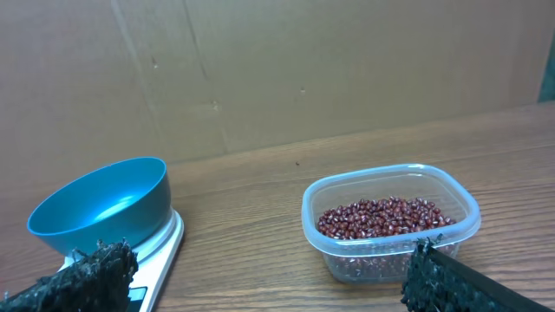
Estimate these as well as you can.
the point at (296,160) distance to camera	0.551 metres.
the point at (464,127) depth	0.532 metres.
estimated 3D distance, the point at (464,127) to the point at (466,56)	0.139 metres.
the point at (371,186) distance from viewpoint	0.332 metres.
direct distance the point at (132,16)–the point at (308,48)	0.347 metres.
3D distance between the point at (328,157) and the point at (296,160)	0.062 metres.
the point at (308,48) distance to camera	0.549 metres.
the point at (328,157) depth from viewpoint	0.539 metres.
